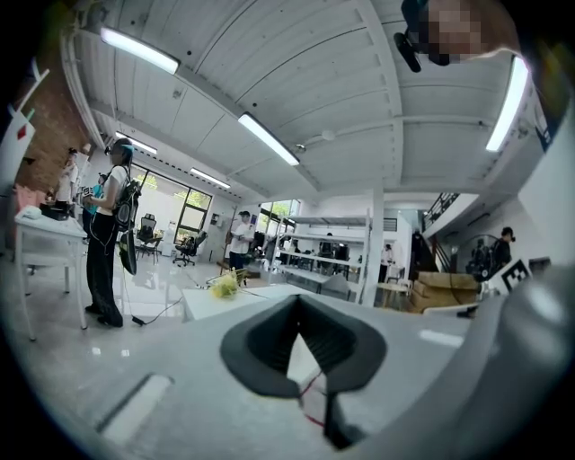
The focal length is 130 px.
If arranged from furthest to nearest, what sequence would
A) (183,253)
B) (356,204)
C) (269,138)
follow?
1. (356,204)
2. (183,253)
3. (269,138)

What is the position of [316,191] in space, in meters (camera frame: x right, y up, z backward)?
(0.665, 1.012, -3.607)

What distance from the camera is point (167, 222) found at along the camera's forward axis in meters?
3.583

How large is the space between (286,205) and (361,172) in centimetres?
373.3

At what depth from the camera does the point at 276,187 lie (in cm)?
421.8

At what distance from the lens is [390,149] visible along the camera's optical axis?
1.828 metres

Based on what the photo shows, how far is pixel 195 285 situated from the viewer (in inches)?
91.06

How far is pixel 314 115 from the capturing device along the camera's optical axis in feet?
5.304

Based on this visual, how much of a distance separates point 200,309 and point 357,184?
3425 mm

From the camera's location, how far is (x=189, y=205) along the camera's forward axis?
4069 millimetres

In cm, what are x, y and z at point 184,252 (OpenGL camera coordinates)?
(-308.6, -66.8, -327.2)

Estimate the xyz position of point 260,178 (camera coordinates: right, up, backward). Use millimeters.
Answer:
(-948, 1486, -3799)

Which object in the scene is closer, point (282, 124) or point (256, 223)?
point (282, 124)

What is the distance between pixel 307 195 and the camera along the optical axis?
3.764 metres

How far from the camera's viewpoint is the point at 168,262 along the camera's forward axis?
298.2 cm

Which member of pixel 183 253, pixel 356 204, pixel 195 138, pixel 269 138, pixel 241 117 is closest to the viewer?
pixel 241 117

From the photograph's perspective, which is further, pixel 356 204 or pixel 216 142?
pixel 356 204

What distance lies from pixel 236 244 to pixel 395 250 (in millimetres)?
5431

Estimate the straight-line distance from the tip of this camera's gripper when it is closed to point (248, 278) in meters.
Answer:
3.903

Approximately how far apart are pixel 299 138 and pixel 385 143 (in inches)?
57.59

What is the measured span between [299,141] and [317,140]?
0.323 meters

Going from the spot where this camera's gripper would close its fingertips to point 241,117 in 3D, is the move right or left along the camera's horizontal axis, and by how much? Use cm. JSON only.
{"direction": "left", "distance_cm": 67.6}

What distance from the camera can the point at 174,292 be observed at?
5.806 feet

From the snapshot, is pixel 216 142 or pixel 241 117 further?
pixel 216 142

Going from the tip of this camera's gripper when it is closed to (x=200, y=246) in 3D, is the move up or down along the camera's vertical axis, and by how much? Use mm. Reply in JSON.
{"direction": "down", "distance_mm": 560}

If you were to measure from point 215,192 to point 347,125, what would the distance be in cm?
465.4

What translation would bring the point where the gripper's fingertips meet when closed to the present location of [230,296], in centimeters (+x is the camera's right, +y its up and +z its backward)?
(-32.8, -29.5, -51.4)
